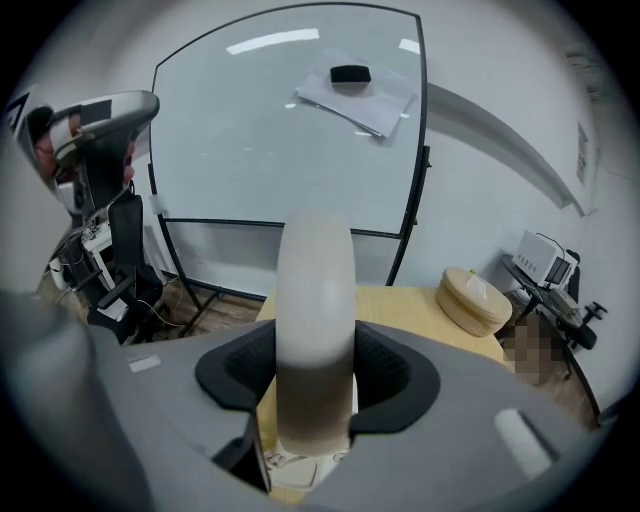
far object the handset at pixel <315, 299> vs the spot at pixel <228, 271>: The spot at pixel <228, 271>
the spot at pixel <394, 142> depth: 15 inches
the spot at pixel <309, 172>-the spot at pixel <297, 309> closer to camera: The spot at pixel <297, 309>
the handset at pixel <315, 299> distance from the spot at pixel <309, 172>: 18 inches
